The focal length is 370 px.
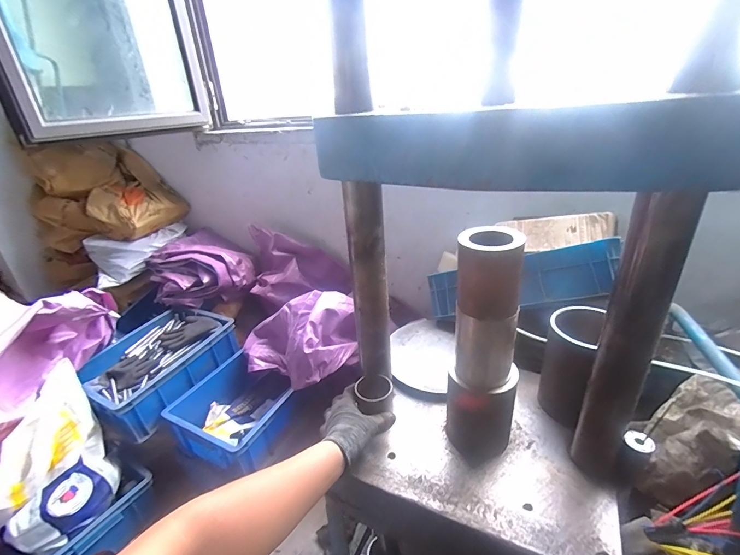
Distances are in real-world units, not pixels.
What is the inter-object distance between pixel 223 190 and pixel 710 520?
5.326 ft

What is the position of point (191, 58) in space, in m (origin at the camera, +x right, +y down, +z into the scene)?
(-0.602, -0.737, 1.231)

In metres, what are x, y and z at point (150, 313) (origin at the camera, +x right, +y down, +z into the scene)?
(-0.811, 0.132, 1.350)

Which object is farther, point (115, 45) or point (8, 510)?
point (115, 45)

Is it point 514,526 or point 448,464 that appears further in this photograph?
point 448,464

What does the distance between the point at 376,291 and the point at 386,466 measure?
0.302 meters

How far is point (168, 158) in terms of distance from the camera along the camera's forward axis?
1.448m

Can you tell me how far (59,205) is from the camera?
4.920 ft

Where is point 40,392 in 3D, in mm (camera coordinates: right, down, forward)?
(-791, 276, 878)

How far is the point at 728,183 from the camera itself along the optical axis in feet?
1.209

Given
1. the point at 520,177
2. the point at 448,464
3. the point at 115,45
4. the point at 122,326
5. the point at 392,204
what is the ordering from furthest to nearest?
the point at 115,45
the point at 122,326
the point at 392,204
the point at 448,464
the point at 520,177

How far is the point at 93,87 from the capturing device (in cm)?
217.7

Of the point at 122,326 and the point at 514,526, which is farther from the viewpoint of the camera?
the point at 122,326

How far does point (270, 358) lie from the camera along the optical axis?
3.606 ft

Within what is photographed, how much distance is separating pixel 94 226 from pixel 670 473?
1.878m

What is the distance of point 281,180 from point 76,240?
0.925 m

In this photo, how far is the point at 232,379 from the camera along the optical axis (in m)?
1.178

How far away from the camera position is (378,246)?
0.615 m

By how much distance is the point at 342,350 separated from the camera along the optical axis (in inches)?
39.19

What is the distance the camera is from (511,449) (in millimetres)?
642

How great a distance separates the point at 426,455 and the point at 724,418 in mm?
525

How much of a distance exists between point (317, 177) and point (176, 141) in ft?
1.909

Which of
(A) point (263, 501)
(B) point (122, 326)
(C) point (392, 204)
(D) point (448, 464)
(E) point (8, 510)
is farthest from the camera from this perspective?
(B) point (122, 326)
